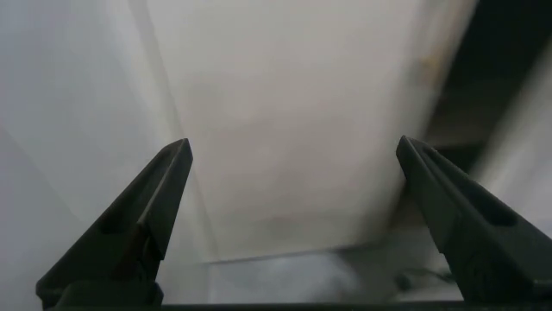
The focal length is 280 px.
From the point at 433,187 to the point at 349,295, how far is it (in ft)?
2.188

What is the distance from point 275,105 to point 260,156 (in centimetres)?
9.5

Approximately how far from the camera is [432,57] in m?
0.360

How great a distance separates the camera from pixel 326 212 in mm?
576

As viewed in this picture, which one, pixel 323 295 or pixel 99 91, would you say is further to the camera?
pixel 323 295

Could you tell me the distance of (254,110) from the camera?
37.9cm

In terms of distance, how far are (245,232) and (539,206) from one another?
27.96 inches

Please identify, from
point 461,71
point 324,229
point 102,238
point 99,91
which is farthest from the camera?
point 324,229

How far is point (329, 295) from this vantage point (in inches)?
26.46

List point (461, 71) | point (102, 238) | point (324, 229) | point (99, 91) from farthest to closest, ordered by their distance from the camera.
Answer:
point (324, 229)
point (461, 71)
point (99, 91)
point (102, 238)

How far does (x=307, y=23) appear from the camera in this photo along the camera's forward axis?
1.012 ft

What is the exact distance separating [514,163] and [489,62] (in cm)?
27.8

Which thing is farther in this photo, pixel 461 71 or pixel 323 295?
pixel 323 295

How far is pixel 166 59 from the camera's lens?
1.047 feet

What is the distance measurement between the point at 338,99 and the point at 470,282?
326 millimetres

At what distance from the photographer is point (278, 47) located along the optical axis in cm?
32.2

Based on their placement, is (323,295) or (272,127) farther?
(323,295)

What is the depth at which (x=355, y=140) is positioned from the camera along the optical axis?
0.443 meters

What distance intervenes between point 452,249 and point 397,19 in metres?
0.310

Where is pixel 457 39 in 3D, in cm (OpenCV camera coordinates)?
(22.8, -15.1, 34.8)

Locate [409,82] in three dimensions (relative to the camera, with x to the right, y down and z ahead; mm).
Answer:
(183, -106, 382)

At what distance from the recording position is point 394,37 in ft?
1.096

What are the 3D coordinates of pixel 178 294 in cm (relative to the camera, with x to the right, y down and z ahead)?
(-16.4, 22.6, 46.9)
